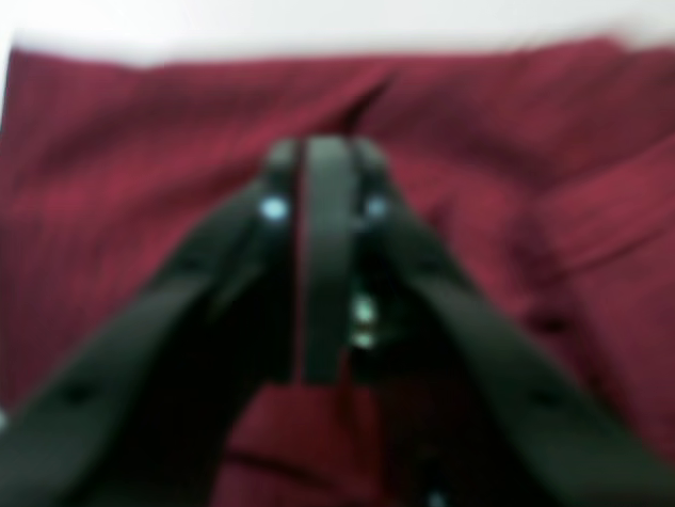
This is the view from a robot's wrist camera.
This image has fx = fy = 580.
### Is point (305, 417) less than 16 in away from where the picture was taken?
yes

### Is point (489, 34) less than 7 in away from where the picture was taken?
no

### Is point (287, 65) less than 12 in away from where the picture was taken?
yes

